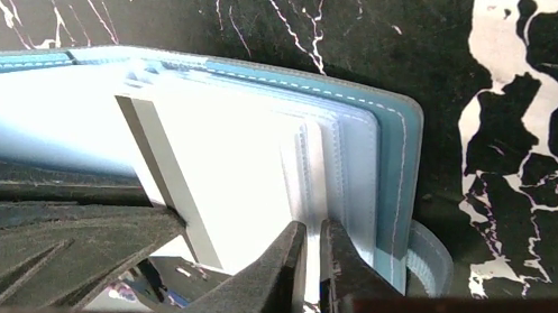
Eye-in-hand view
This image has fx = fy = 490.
### How far does the soft blue bifold card holder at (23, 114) sit to either side of the jaws? A rough figure will do.
left: 8 centimeters

### How much approach distance remains between the fingertips and the soft blue bifold card holder? A rough figure will do.
2 centimeters

